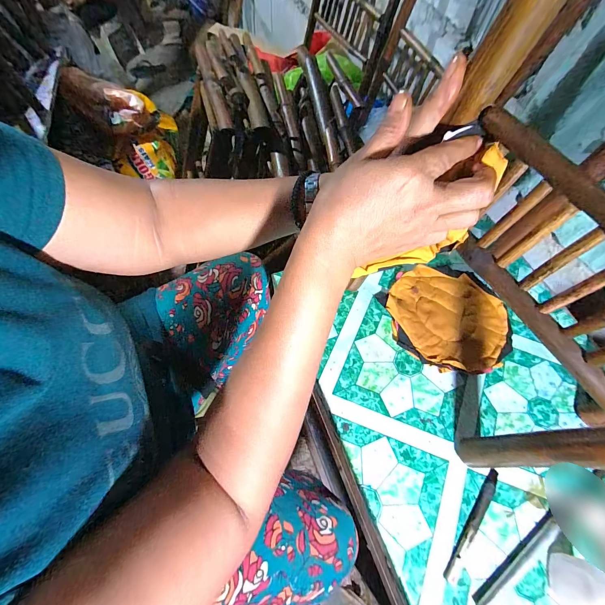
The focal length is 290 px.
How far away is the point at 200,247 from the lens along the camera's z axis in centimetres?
31.0

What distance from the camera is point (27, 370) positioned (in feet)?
0.587

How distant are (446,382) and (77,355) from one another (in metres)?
0.414

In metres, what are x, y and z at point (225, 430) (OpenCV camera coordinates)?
(-0.061, 0.102, 0.231)

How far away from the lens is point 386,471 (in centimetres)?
34.8

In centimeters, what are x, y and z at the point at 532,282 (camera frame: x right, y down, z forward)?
(17.7, -1.5, 22.4)

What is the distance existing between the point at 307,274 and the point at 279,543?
1.230 ft

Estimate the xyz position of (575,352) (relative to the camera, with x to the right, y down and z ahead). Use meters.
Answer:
(0.203, 0.037, 0.217)

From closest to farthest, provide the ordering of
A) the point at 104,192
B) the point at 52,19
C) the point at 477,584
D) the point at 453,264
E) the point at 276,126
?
the point at 104,192
the point at 477,584
the point at 453,264
the point at 276,126
the point at 52,19

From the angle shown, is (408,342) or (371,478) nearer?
(371,478)

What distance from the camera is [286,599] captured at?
1.234 ft

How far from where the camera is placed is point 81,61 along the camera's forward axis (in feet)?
3.826

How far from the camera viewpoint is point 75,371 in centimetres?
21.2

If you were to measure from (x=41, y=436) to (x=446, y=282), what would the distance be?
485mm

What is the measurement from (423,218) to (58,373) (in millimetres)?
279

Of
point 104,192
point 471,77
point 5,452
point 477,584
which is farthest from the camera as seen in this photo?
point 477,584

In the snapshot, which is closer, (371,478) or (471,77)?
(471,77)

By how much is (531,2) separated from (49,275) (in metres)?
0.364

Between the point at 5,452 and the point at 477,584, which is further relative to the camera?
the point at 477,584

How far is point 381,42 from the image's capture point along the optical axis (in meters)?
0.640

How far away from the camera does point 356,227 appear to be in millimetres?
212

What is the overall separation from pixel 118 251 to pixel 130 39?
7.996 feet

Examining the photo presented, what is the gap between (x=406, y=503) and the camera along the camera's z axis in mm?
336
